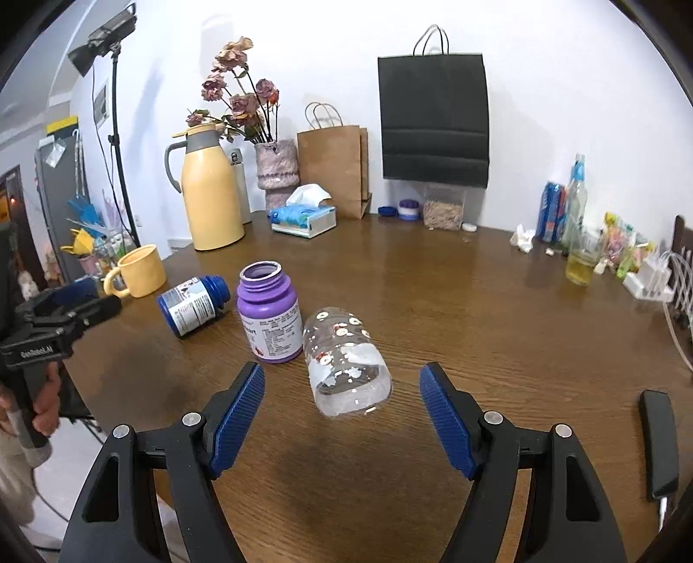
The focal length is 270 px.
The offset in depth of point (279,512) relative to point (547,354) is -0.109 m.
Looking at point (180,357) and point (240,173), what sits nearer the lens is point (180,357).
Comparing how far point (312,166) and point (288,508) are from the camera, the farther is point (312,166).
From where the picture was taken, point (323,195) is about 0.609 m away.
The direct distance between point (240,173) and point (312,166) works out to 0.214 m.
